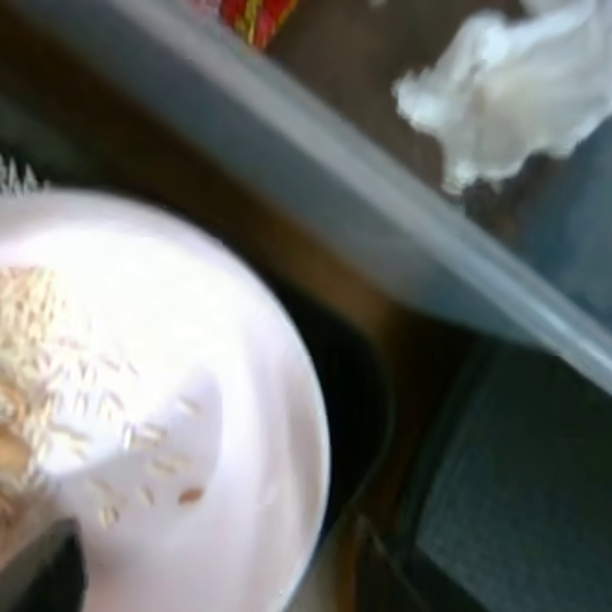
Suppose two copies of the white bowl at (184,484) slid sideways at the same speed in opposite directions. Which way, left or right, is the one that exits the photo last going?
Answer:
right
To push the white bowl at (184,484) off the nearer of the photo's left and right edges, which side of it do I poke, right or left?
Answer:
right
